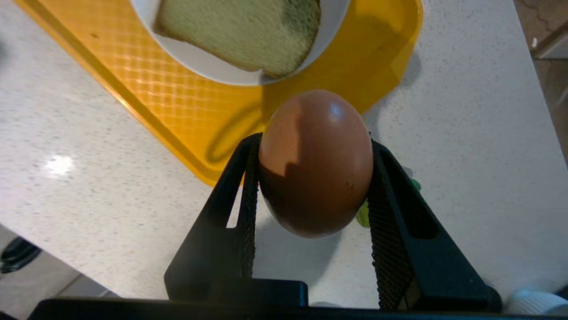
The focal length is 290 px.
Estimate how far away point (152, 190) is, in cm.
32.2
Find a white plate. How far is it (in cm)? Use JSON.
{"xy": [200, 61], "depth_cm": 27.9}
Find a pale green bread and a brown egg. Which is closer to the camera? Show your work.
Pale green bread: at (257, 32), depth ≈ 25.6 cm
Brown egg: at (316, 149), depth ≈ 8.8 cm
Depths: 8.8 < 25.6
Closer: brown egg
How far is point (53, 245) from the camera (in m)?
0.32
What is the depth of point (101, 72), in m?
0.26
